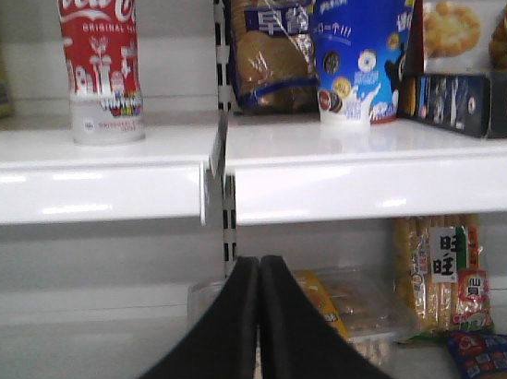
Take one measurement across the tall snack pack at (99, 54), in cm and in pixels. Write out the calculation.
True size ≈ 4.7 cm
Endpoints: (66, 57), (137, 52)
Size in pixels = sqrt((137 - 66)^2 + (57 - 52)^2) = 71 px
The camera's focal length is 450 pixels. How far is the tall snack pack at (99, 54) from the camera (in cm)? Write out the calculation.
Depth = focal length * true size / size in pixels = 450 * 4.7 / 71 = 29.8 cm
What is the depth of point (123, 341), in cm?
60.5
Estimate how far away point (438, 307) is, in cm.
57.9
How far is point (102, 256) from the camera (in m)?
0.641
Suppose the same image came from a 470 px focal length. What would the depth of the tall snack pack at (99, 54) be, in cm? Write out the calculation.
Depth = focal length * true size / size in pixels = 470 * 4.7 / 71 = 31.1 cm
